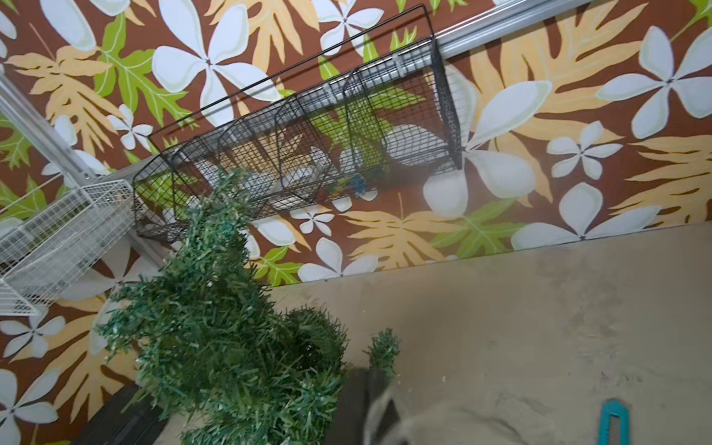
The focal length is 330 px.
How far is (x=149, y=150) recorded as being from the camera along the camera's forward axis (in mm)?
701

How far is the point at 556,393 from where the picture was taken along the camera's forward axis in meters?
0.440

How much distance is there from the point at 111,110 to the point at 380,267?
24.79 inches

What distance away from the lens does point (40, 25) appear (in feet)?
1.880

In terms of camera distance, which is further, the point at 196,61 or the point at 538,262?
the point at 538,262

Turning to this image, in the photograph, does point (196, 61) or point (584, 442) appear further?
point (196, 61)

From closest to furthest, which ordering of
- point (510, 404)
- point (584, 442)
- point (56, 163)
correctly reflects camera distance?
point (584, 442) → point (510, 404) → point (56, 163)

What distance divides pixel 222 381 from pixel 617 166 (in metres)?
0.592

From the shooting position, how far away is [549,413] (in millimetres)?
428

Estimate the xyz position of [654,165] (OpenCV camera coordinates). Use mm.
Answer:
(453, -81, 489)

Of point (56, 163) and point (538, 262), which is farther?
point (56, 163)

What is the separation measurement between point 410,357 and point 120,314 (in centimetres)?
45.0

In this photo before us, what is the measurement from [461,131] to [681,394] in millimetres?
403

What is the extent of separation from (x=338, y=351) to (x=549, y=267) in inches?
16.42

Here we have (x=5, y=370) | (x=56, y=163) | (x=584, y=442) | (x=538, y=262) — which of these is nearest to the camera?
(x=584, y=442)

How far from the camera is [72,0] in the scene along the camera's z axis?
1.732ft

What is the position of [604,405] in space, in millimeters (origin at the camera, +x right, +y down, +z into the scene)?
(296, 201, 403)

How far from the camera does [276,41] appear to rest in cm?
49.9

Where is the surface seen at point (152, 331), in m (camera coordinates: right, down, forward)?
(-0.133, 0.065, 0.225)

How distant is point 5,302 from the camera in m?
0.578

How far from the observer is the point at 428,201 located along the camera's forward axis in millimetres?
626

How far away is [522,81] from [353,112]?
25.7 cm

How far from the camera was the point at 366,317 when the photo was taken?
0.673 m
